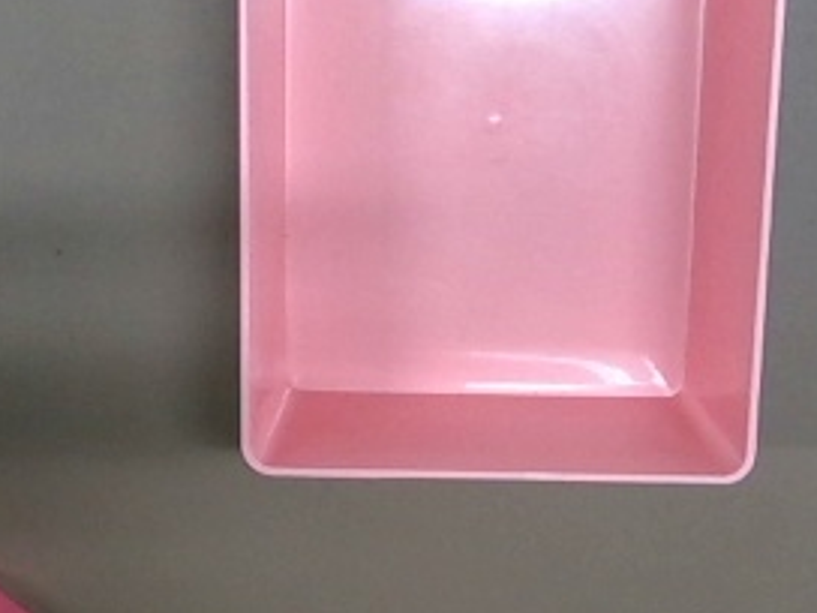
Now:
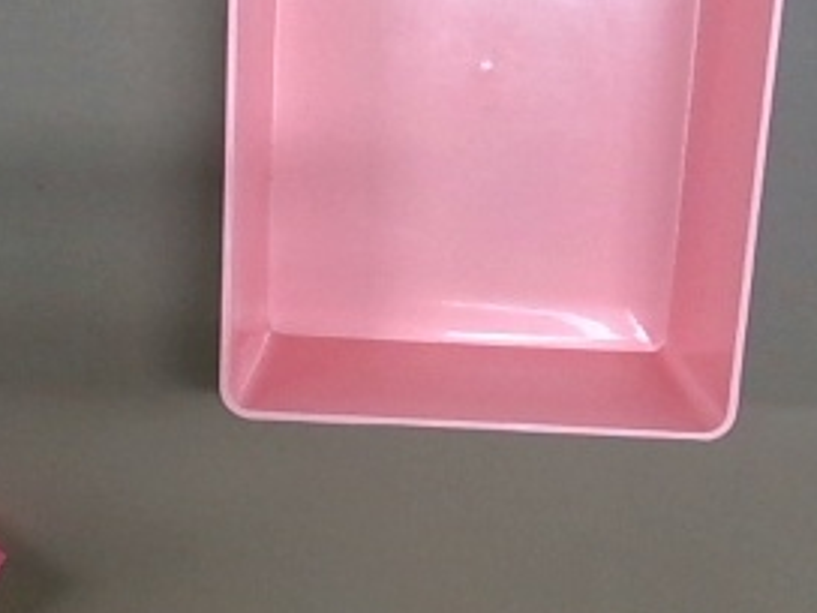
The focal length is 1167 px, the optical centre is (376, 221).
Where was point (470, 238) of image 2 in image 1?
[484, 289]
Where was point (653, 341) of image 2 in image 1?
[670, 385]
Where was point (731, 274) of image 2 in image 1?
[744, 317]
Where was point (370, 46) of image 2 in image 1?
[380, 104]
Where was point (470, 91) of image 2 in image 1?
[479, 144]
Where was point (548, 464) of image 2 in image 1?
[570, 511]
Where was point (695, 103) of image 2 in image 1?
[701, 148]
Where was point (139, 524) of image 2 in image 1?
[166, 584]
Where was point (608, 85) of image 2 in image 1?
[615, 134]
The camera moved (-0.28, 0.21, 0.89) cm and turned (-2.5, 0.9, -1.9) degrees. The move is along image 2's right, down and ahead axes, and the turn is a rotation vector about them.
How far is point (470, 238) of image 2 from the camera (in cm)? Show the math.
In image 1: (484, 289)
Lens distortion: small
Without the rotation = (484, 289) rotated by (2.5, -0.9, 1.9) degrees = (464, 241)
Disparity in x = 464 - 470 = -6 px, too small to triangulate
Estimated depth ≈ 62.6 cm
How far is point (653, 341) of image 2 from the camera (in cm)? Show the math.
In image 1: (670, 385)
Lens distortion: small
Without the rotation = (670, 385) rotated by (2.5, -0.9, 1.9) degrees = (644, 342)
Disparity in x = 644 - 653 = -9 px, too small to triangulate
Estimated depth ≈ 63.3 cm
